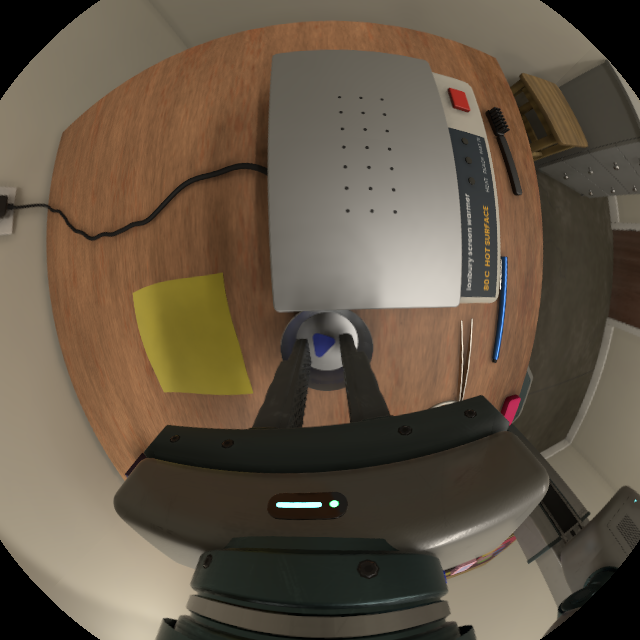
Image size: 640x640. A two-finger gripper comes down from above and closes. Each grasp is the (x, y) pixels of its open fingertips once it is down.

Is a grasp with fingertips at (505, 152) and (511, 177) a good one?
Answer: No

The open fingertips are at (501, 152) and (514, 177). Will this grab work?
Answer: No

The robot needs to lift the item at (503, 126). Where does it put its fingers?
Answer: [[482, 132], [513, 133]]

